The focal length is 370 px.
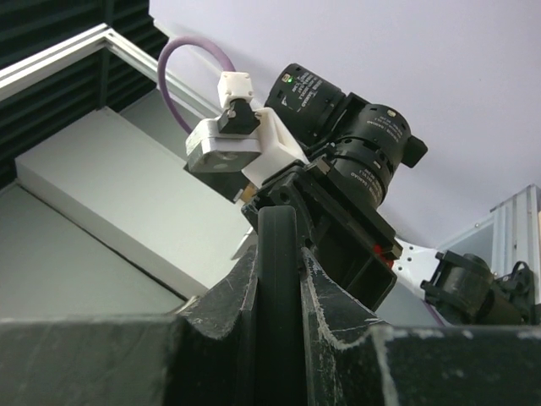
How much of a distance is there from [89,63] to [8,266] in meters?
1.631

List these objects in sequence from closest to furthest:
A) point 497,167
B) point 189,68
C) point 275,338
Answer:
point 275,338 → point 497,167 → point 189,68

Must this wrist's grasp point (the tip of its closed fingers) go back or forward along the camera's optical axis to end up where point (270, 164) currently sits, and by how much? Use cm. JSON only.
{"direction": "forward", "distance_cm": 10.2}

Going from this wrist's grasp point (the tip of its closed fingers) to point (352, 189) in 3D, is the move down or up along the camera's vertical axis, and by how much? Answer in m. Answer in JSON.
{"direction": "up", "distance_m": 0.037}

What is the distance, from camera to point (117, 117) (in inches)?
132.49

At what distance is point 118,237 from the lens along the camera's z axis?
9.460 feet

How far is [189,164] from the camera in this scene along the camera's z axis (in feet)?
0.830

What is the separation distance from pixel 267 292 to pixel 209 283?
2.800 metres

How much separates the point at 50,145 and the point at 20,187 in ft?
1.427

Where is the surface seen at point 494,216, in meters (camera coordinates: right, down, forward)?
(0.450, 0.026, 0.713)

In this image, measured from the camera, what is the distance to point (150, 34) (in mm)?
3294

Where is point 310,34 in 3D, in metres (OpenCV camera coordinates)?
(0.080, -0.332, 0.721)

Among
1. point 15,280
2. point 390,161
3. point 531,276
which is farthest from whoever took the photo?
point 15,280

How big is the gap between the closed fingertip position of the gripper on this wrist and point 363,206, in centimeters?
10.7

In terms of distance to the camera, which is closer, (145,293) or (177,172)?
(145,293)

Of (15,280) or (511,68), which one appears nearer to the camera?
(511,68)

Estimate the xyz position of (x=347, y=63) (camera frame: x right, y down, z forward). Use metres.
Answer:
(0.152, -0.273, 0.714)

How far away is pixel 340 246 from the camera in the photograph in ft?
0.771

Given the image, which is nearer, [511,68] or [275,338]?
[275,338]

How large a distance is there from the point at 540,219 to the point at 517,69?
25.1 centimetres

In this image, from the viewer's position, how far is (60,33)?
8.006 feet

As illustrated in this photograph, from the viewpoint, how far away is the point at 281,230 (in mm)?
125

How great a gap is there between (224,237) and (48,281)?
1.329 m

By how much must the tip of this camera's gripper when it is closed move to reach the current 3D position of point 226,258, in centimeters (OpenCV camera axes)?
(-35.0, 41.8, 281.5)

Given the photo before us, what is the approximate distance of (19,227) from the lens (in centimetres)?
286.3

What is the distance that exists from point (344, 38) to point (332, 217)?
22.33 inches

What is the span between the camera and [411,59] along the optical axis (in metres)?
0.635
